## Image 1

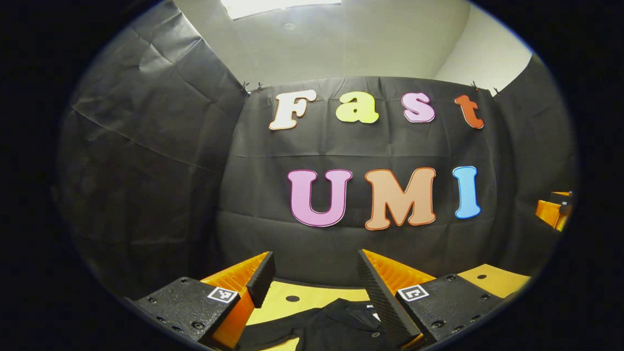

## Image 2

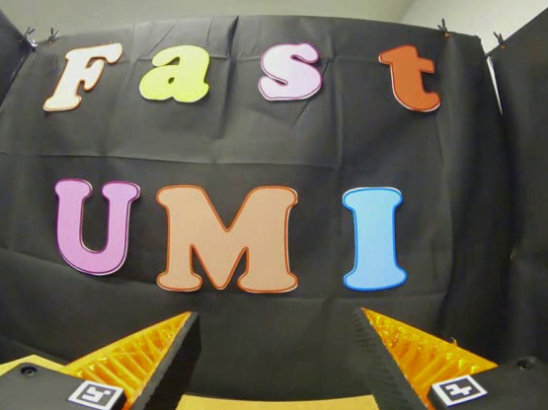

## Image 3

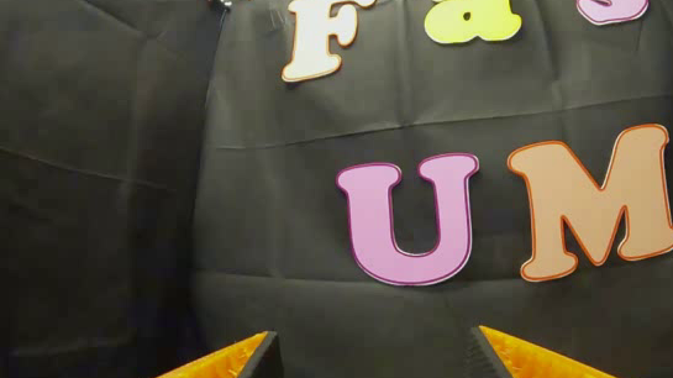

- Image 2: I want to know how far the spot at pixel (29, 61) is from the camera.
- Its depth is about 0.883 meters.
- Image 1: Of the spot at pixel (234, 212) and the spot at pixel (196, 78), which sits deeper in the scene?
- The spot at pixel (234, 212), by depth.
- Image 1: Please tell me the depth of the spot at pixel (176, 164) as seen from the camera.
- 0.547 meters or so.
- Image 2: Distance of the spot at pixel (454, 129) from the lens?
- Its depth is about 0.828 meters.
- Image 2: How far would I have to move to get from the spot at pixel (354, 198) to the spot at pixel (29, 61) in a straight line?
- Roughly 1.319 meters in a straight line.
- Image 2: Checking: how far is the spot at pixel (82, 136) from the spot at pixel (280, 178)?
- Close to 0.601 meters.
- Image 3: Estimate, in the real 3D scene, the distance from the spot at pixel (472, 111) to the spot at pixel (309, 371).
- 0.727 meters
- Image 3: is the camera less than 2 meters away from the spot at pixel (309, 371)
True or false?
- True
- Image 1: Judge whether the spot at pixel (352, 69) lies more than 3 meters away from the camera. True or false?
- False
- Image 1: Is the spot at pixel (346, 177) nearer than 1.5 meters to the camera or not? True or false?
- True
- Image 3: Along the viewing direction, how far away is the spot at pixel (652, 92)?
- It's roughly 0.566 meters from the lens.
